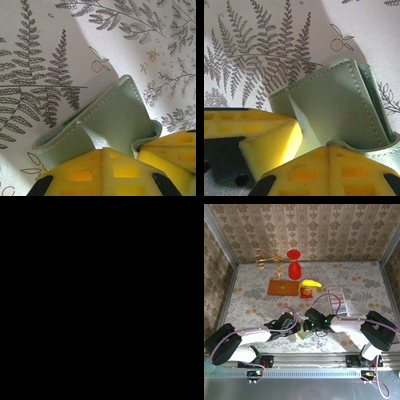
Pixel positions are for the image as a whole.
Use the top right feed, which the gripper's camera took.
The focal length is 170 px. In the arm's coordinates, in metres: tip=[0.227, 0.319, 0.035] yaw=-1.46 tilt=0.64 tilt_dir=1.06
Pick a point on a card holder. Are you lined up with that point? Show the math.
Card holder: pixel (330, 107)
Going straight down, the gripper lands at: (347, 140)
Offset right in the image ~ -0.002 m
Offset up in the image ~ 0.024 m
Image right, in the arm's axes = (cos(yaw), sin(yaw)) = (cos(-1.46), sin(-1.46)) = (0.111, -0.994)
Image up, in the arm's axes = (-sin(yaw), cos(yaw)) = (0.994, 0.111)
Move = offset right * image right + offset up * image up = -0.002 * (0.111, -0.994) + 0.024 * (0.994, 0.111) = (0.024, 0.005) m
Goal = tip + move = (0.227, 0.319) + (0.024, 0.005) = (0.251, 0.324) m
Length of the move = sqrt(0.024**2 + 0.005**2) = 0.025 m
Lined up (within 0.02 m)? 0.025 >= 0.02, so no
